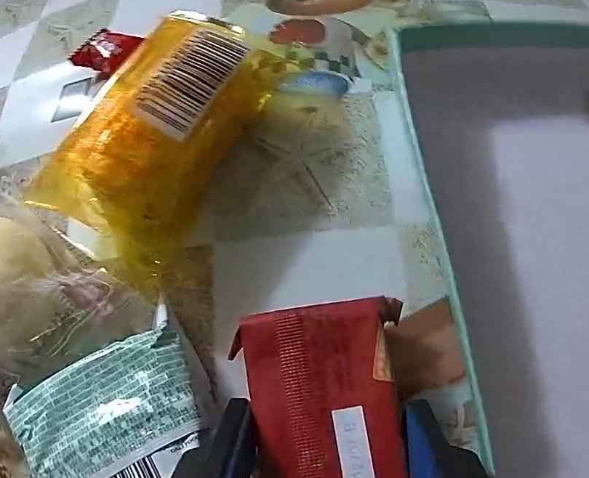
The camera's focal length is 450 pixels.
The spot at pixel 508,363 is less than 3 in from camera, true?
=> No.
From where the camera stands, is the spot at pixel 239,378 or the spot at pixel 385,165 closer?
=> The spot at pixel 239,378.
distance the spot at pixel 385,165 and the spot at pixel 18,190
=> 7 in.
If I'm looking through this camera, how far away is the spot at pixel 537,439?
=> 5 in.
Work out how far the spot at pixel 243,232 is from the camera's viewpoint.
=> 6 in.
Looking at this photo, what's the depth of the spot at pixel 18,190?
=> 7 in.
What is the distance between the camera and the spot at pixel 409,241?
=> 6 in.
